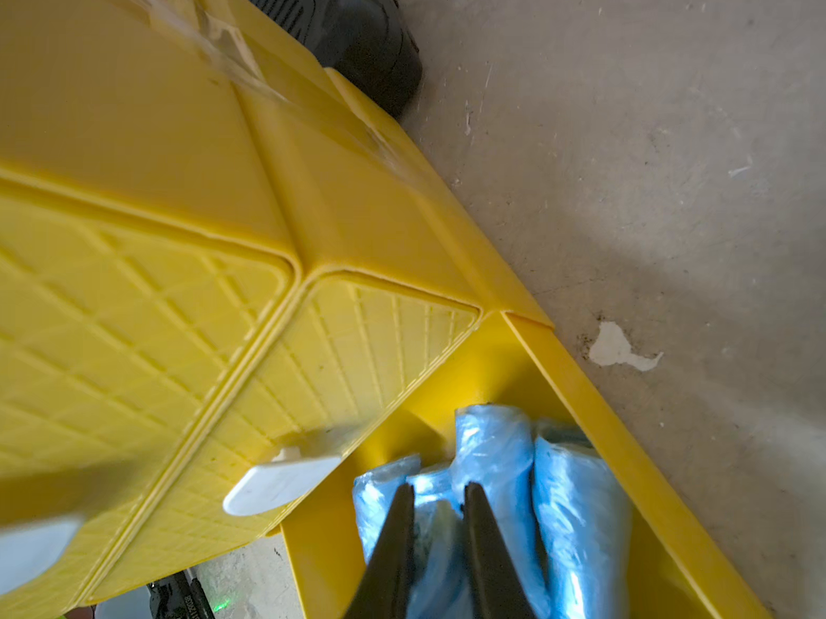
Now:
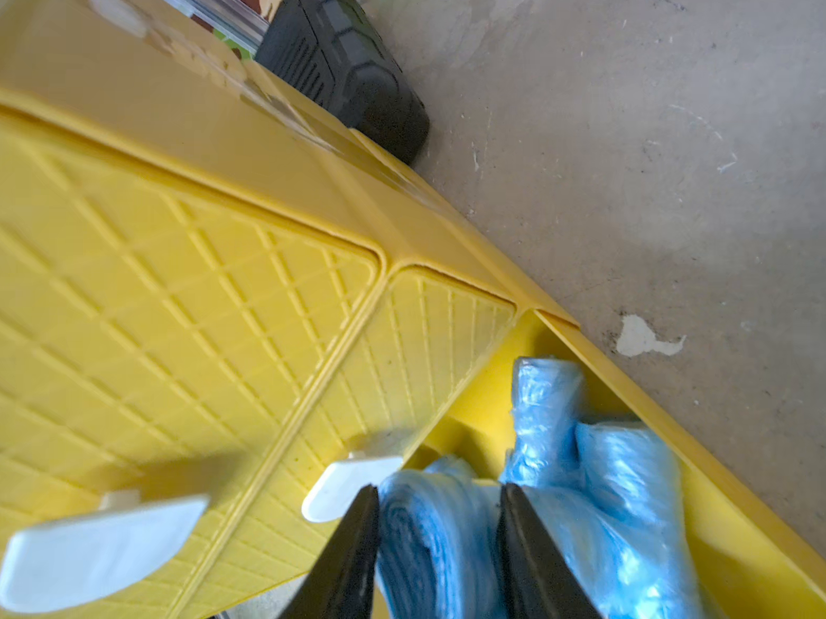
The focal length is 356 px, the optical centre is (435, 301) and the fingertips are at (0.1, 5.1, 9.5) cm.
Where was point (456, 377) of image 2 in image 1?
[408, 378]
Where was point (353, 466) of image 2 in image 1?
[278, 468]
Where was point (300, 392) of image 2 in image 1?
[202, 402]
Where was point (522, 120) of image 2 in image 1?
[523, 82]
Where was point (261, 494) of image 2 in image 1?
[173, 491]
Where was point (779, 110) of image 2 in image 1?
[810, 112]
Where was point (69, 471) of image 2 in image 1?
out of view
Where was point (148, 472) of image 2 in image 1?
out of view
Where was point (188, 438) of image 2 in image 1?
[48, 454]
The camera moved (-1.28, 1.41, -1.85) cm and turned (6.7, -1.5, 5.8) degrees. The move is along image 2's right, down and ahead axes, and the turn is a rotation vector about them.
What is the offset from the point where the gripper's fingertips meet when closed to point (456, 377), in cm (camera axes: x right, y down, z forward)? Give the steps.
In image 1: (408, 378)
Lens distortion: small
With the camera's turn undone = (408, 378) rotated by (-6.7, 1.5, -5.8) degrees = (427, 425)
Disparity in y = 425 − 377 = 48 px
Pixels from centre = 425 − 301 = 124 px
Depth = (focal length × move down − pixels from centre × move ahead) ÷ disparity = (356 × 1.41 − 124 × (-1.85)) ÷ 48 = (501.96 − (-229.4)) ÷ 48 = 731.36 ÷ 48 = 15.2 cm
Right of the camera = (x − centre x) × depth ÷ focal length = (456 − 435) × 15.2 ÷ 356 = 0.9 cm
Down from the camera = (y − centre y) × depth ÷ focal length = (377 − 301) × 15.2 ÷ 356 = 3.2 cm
From the fingertips = (right, down, depth) − fingertips = (0.9, 3.2, 15.2) − (0.1, 5.1, 9.5) = (0.8, -1.9, 5.7) cm
Between the fingers? no
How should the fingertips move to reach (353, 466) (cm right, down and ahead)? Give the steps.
In image 1: (278, 468)
Lens distortion: small
With the camera's turn undone = (278, 468) rotated by (-6.7, 1.5, -5.8) degrees = (300, 536)
Disparity in y = 536 − 466 = 70 px
Pixels from centre = 536 − 301 = 235 px
Depth = (focal length × move down − pixels from centre × move ahead) ÷ disparity = (356 × 1.41 − 235 × (-1.85)) ÷ 70 = (501.96 − (-434.75)) ÷ 70 = 936.71 ÷ 70 = 13.4 cm
Right of the camera ≈ -3.1 cm
Down from the camera ≈ 5.8 cm
From the fingertips = (right, down, depth) − fingertips = (-3.1, 5.8, 13.4) − (0.1, 5.1, 9.5) = (-3.2, 0.7, 3.9) cm
Between the fingers? no
